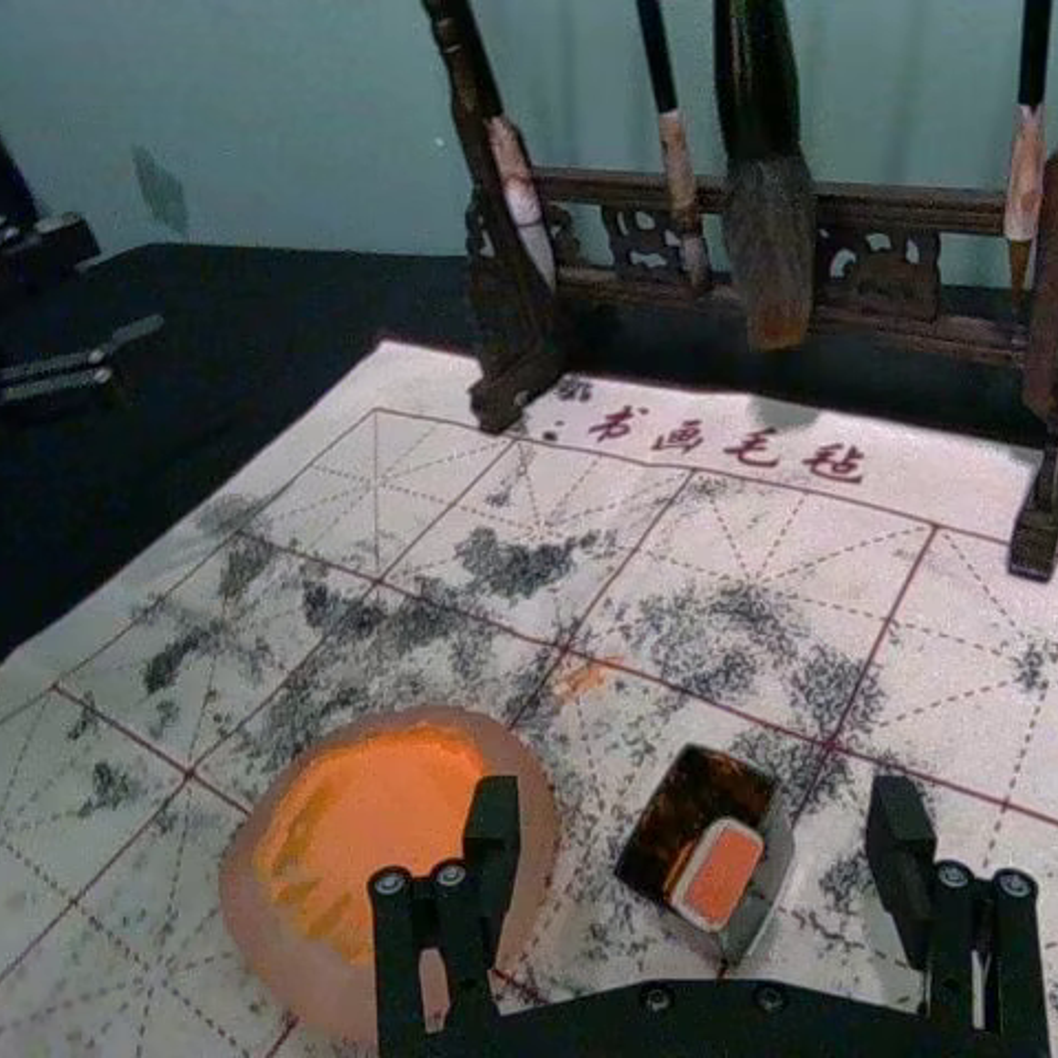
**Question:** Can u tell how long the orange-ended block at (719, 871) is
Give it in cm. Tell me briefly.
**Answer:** Roughly 2 cm at its longest.

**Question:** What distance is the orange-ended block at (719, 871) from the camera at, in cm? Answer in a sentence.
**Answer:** That's 17 cm.

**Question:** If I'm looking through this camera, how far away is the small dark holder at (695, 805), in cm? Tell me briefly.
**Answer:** Estimated at 20 cm.

